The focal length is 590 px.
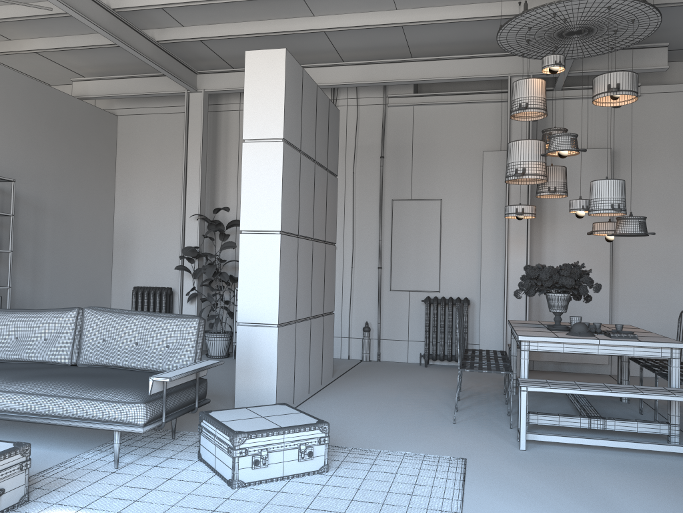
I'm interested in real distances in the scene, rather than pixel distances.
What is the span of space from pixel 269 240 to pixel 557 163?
4627mm

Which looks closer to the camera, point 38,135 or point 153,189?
point 38,135

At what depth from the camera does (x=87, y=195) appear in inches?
356

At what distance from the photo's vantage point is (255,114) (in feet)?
17.4

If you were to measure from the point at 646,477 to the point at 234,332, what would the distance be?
229 inches

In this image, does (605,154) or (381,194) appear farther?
(381,194)

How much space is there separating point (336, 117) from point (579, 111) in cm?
348

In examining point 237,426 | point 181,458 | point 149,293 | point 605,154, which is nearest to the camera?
point 237,426

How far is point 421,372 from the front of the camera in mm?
7692

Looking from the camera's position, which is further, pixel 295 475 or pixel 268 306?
pixel 268 306

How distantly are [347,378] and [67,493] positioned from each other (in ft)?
13.6

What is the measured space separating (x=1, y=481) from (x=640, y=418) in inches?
201

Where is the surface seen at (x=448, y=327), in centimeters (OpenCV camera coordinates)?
(146, 97, 808)

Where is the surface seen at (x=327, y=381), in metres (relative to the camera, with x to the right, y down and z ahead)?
(-0.17, 1.45, 6.87)

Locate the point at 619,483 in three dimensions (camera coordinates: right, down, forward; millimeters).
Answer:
(1729, 1410, 3672)

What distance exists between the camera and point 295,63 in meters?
5.51

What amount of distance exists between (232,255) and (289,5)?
12.8 ft

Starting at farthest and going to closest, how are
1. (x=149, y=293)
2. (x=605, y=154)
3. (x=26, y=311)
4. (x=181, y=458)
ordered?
(x=149, y=293)
(x=605, y=154)
(x=26, y=311)
(x=181, y=458)

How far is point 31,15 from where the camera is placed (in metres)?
6.90

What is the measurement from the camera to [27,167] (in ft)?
25.7

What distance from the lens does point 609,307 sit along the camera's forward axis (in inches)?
312

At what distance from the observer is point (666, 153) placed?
308 inches

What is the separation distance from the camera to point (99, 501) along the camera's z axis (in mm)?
3184
